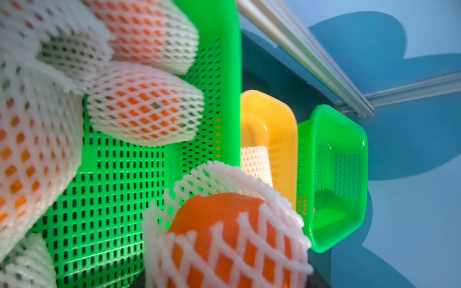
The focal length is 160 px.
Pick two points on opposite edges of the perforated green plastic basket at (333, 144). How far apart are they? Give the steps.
Real size ~ 26.9 cm
Opposite edges: (330, 247), (333, 109)
Apparent size = sqrt((333 - 330)**2 + (247 - 109)**2) = 138 px
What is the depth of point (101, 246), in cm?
17.5
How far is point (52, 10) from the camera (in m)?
0.10
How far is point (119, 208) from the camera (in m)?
0.18
